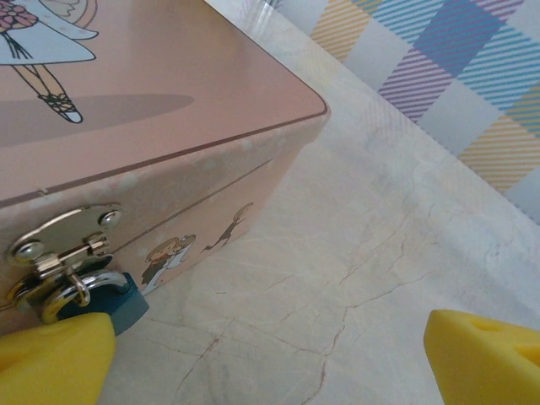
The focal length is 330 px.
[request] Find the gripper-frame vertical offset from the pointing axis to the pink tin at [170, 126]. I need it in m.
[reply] It's 0.052 metres up in the gripper's frame.
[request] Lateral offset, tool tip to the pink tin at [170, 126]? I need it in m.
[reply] About 0.026 metres to the left, I think.
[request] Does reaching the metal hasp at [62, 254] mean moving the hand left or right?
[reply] Pretty sure it's left.
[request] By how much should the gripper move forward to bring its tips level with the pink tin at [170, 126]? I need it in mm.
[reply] Roughly 21 millimetres.
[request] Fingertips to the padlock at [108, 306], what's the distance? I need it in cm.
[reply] I'd put it at 4.5 centimetres.
